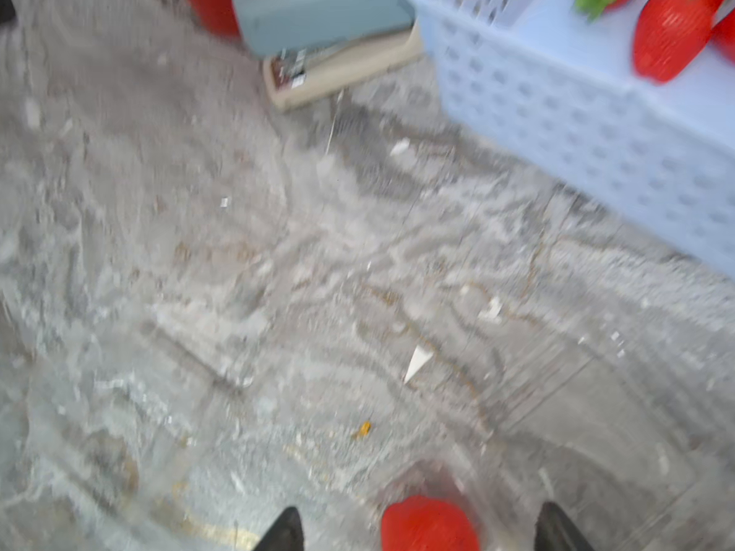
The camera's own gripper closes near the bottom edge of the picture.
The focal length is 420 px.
**Question:** I need the approach-axis distance from the fingertips to the strawberry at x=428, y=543. [centimeters] Digits only.
**Answer:** 4.8

**Question:** how far is the strawberry off the gripper line vertically in the hand cam
[centimeters]
**Answer:** down: 7.5

